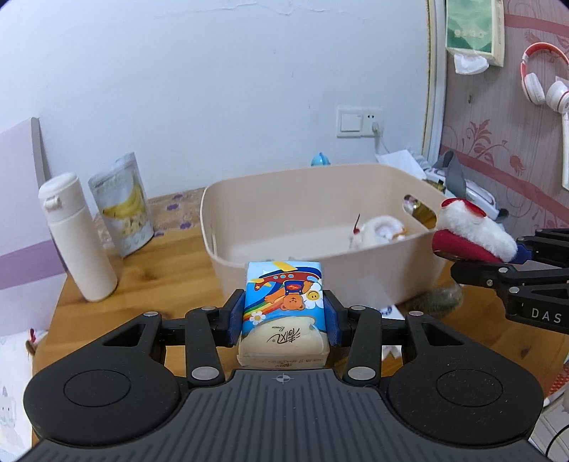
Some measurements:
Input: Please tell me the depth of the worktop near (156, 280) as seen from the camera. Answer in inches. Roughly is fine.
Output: 14 inches
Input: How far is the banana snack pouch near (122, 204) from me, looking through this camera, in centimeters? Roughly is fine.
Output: 38 centimeters
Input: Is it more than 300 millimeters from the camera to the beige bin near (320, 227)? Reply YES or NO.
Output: YES
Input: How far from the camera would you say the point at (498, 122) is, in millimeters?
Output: 551 millimeters
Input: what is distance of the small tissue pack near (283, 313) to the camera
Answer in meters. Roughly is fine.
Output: 0.13 meters
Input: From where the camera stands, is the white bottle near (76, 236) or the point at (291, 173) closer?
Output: the white bottle near (76, 236)
